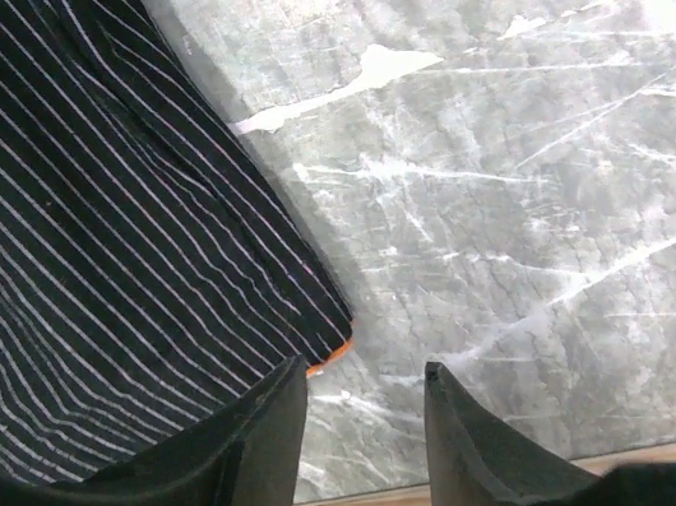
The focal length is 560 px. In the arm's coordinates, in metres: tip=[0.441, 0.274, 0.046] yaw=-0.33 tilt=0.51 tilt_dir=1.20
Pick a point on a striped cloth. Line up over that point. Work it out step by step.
Striped cloth: pixel (82, 283)
Where the gripper would land: (364, 325)
Gap right in the picture ≈ -0.084 m
Gap up in the picture ≈ 0.018 m
Picture right, in the arm's axes = (cos(yaw), sin(yaw)) = (cos(-0.33), sin(-0.33)) = (0.946, -0.324)
Picture up, in the arm's axes = (-sin(yaw), cos(yaw)) = (0.324, 0.946)
Move = gap right · picture right + gap up · picture up = -0.084 · (0.946, -0.324) + 0.018 · (0.324, 0.946) = (-0.074, 0.044) m
Target = tip + move = (0.441, 0.274) + (-0.074, 0.044) = (0.367, 0.318) m
Length of the move = √((-0.074)² + 0.044²) = 0.086 m
Lined up to begin with (within 0.02 m)? 0.086 ≥ 0.02, so no
